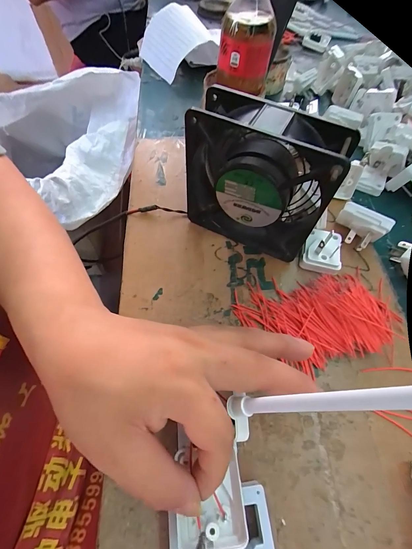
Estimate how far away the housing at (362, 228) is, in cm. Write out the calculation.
Opposite edges: (345, 203), (388, 232)
Actual size ≈ 5.3 cm
Size in pixels = √((388 - 345)² + (232 - 203)²) = 52 px
Focal length ≈ 260 px
Depth = focal length · actual size / size in pixels = 260 · 5.3 / 52 = 26.5 cm
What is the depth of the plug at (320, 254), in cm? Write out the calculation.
Opposite edges: (320, 229), (320, 273)
Actual size ≈ 4.3 cm
Size in pixels = 273 - 229 = 44 px
Depth = focal length · actual size / size in pixels = 260 · 4.3 / 44 = 25.4 cm
